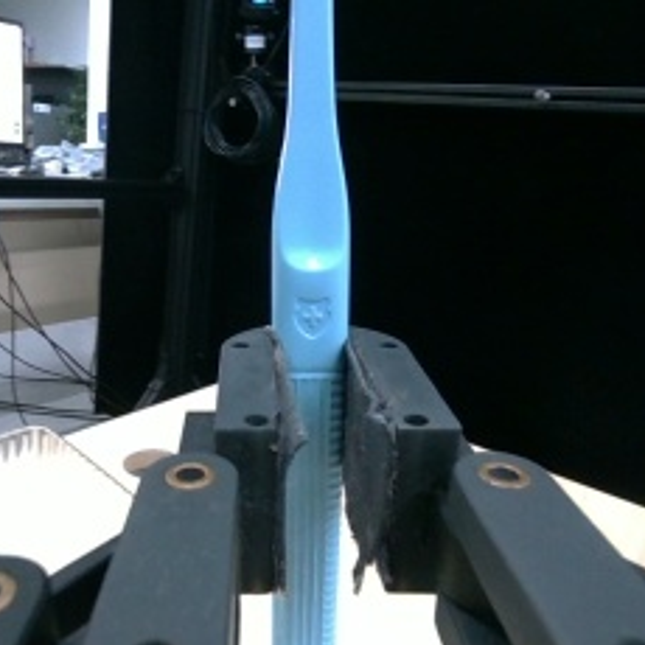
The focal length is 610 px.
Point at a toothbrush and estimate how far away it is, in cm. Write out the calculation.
Position in the image: (312, 234)
Edges: (279, 336), (346, 336)
Span in the image = 346 - 279 = 67 px
Actual span ~ 1.1 cm
Distance = focal length * actual span / span in the image = 610 * 1.1 / 67 = 10.0 cm
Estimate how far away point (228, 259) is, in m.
1.407
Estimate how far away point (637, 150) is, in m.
0.910
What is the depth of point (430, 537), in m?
0.080
